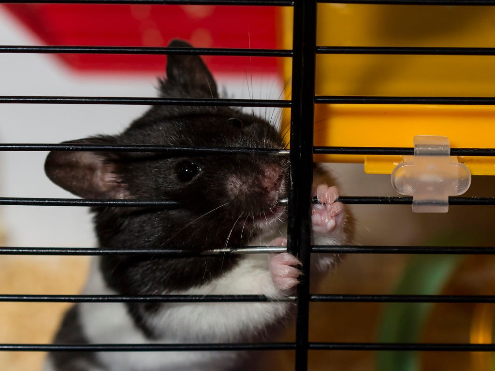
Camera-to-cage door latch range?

16.2 cm

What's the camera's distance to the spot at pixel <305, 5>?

16.0 cm

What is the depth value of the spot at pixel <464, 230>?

21.7 cm

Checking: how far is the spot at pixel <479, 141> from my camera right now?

17.2 cm

